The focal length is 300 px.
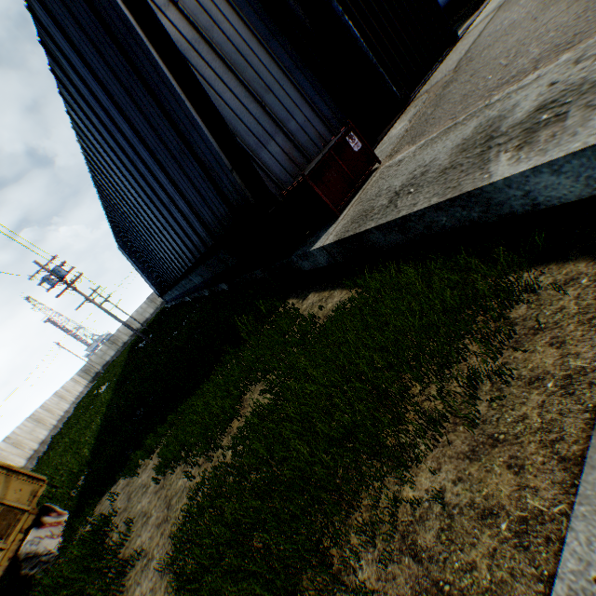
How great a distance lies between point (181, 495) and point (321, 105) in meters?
9.88

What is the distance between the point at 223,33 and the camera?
733cm

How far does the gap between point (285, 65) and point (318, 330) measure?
24.4 feet

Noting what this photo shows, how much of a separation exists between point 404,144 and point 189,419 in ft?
25.8

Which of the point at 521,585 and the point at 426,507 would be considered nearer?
the point at 521,585

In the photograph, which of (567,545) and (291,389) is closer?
(567,545)

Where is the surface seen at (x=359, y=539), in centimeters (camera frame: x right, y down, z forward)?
(47, 185, 228)

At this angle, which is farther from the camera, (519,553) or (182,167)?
(182,167)

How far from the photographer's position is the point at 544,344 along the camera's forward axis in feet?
7.75

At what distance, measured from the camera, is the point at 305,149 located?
27.1ft

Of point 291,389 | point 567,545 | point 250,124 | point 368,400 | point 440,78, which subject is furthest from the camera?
point 440,78

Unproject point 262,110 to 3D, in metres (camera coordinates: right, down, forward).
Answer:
(-0.93, -4.86, 7.71)

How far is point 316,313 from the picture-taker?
586 centimetres

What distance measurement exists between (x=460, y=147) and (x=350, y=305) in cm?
286

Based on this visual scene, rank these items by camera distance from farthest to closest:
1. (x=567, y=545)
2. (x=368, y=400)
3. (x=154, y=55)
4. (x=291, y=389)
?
(x=154, y=55) > (x=291, y=389) > (x=368, y=400) > (x=567, y=545)

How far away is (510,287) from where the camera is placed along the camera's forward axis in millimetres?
2830

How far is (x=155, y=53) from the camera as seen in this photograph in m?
6.24

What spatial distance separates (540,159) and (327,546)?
3.97 m

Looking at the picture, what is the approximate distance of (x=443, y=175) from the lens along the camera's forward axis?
4172 mm

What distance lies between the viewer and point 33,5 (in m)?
9.56

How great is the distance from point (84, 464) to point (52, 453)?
1454 centimetres

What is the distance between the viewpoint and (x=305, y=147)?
8.27m

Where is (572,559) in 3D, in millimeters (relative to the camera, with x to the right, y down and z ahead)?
(1317, 1254, 1431)
